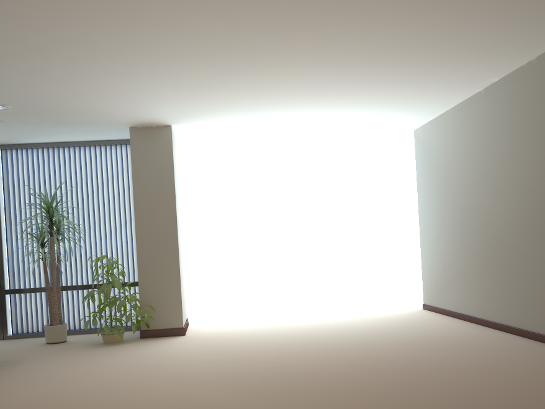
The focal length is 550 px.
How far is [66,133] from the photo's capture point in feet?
26.5

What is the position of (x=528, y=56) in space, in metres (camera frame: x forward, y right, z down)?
(5.94, 2.67, -1.54)

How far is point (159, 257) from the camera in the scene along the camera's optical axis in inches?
307

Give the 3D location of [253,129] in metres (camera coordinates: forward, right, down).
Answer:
(8.61, -0.30, -1.16)

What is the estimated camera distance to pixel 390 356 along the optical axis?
18.4 feet

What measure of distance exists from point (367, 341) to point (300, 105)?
124 inches

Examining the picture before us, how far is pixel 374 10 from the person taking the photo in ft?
14.9

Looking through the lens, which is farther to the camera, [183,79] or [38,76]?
[183,79]

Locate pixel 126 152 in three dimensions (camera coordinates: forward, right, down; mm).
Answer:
(8873, -2360, -826)

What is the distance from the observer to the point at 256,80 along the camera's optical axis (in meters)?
6.16

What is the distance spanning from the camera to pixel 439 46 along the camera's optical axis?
5459 millimetres

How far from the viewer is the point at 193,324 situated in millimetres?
8915

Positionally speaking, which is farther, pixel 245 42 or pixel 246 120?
pixel 246 120

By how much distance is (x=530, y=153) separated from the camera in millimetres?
6120

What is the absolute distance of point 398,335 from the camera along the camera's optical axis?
6.83 metres

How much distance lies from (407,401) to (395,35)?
318 centimetres

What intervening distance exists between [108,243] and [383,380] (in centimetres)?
548

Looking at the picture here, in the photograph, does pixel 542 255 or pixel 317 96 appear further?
pixel 317 96

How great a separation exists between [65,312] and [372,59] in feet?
19.8

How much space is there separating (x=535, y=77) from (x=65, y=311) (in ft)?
23.8

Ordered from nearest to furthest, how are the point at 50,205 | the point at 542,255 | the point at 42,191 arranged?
the point at 542,255, the point at 50,205, the point at 42,191

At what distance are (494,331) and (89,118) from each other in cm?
587

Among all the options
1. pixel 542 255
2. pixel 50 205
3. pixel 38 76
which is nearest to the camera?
pixel 38 76
